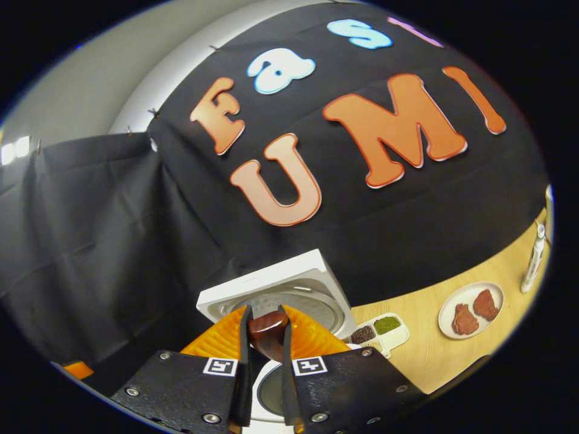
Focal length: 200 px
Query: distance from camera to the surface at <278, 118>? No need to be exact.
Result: 56 cm
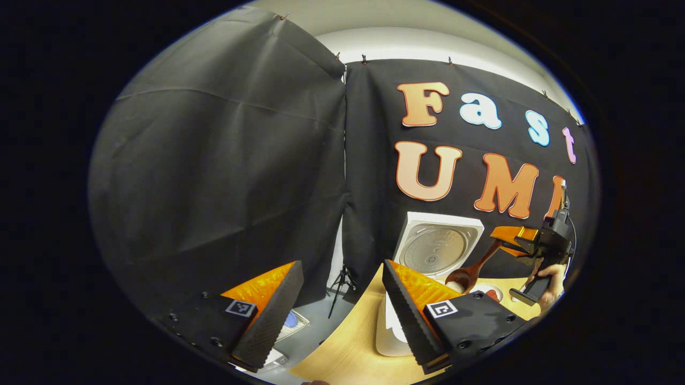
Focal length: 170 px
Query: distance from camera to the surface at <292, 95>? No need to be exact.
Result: 51 cm
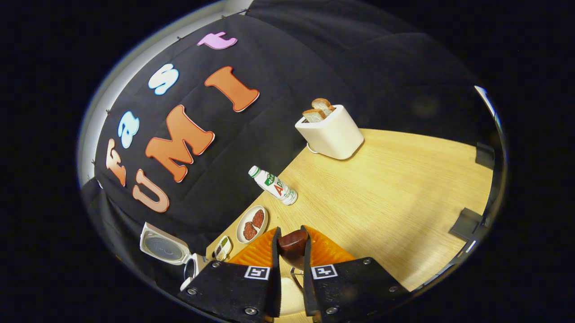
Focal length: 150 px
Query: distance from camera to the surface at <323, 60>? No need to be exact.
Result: 66 cm
